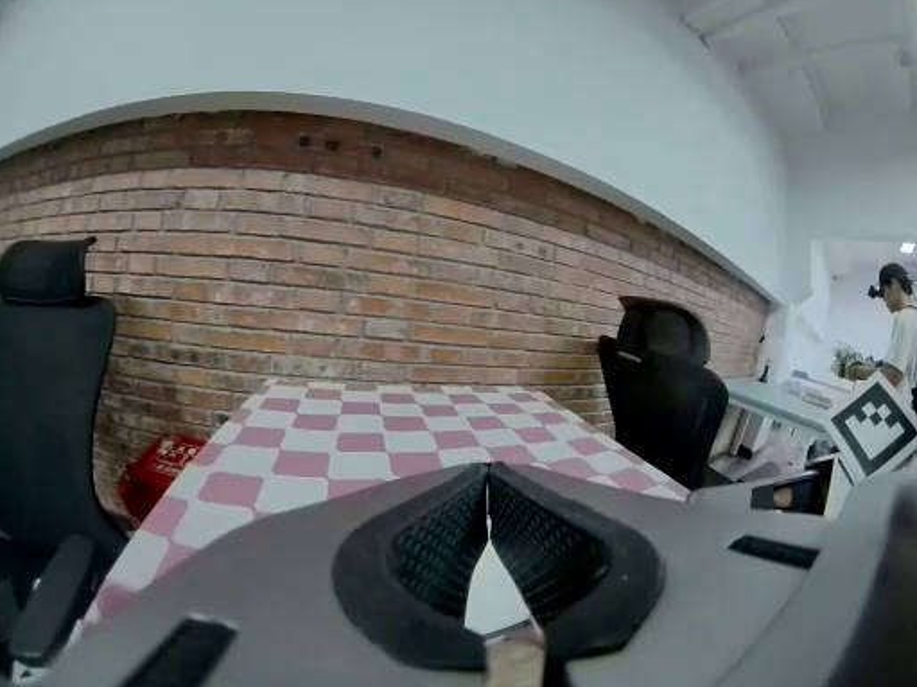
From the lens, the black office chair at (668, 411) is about 0.626 m away.
